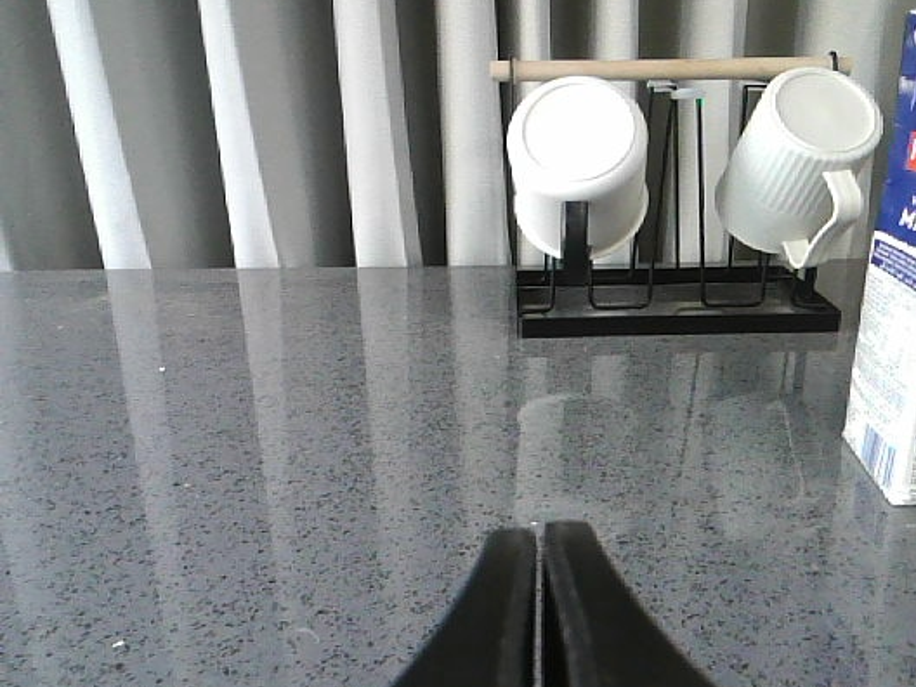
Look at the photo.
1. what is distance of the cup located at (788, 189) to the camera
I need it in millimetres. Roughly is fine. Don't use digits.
Five hundred thirty-two millimetres
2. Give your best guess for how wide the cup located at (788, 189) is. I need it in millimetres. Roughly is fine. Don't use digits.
Eighty-five millimetres
